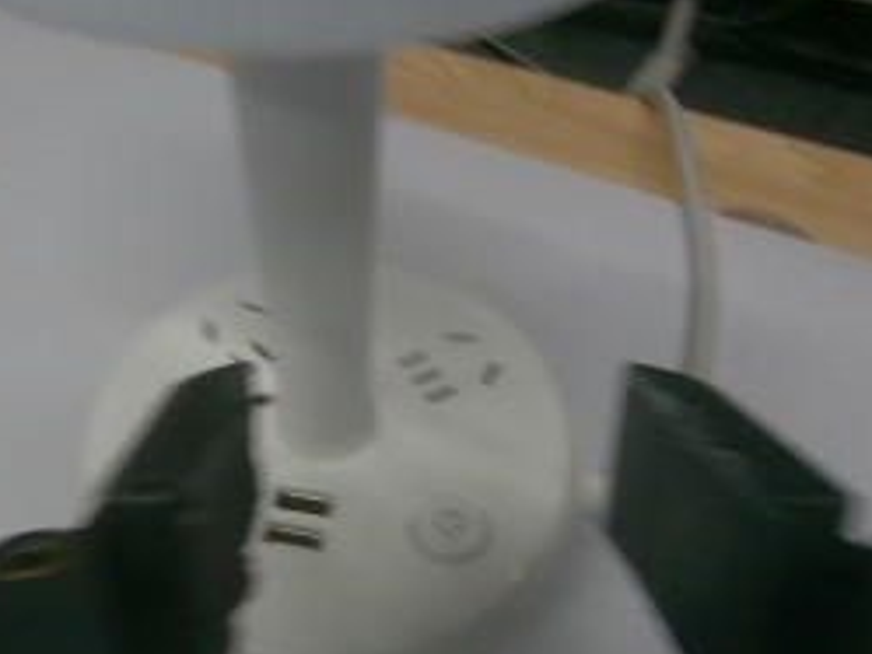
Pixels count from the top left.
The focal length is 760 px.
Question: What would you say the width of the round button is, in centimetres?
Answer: About 1.6 centimeters.

